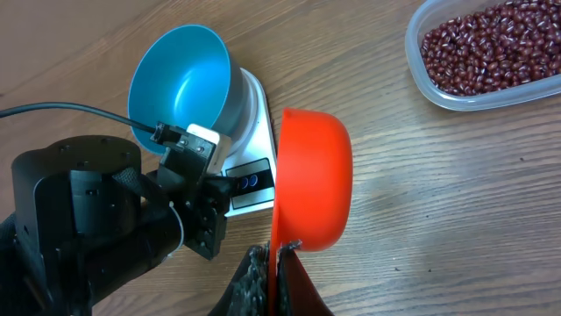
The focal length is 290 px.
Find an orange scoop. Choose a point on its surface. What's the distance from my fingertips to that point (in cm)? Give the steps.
Where the fingertips would meet: pixel (277, 261), depth ≈ 9.5 cm
Orange scoop: pixel (311, 179), depth ≈ 10.0 cm
Ahead = object depth - fingertip depth = 10.0 - 9.5 = 0.5 cm
Right of the fingertips ≈ 1.2 cm
Down from the fingertips ≈ -2.7 cm
Total distance = √(ahead² + right² + down²) = √(0.5² + 1.2² + (-2.7)²) = 3.0 cm
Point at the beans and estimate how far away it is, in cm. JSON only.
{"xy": [491, 47], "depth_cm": 25.9}
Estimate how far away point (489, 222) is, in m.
0.276
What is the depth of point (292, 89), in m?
0.396
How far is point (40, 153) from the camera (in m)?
0.174
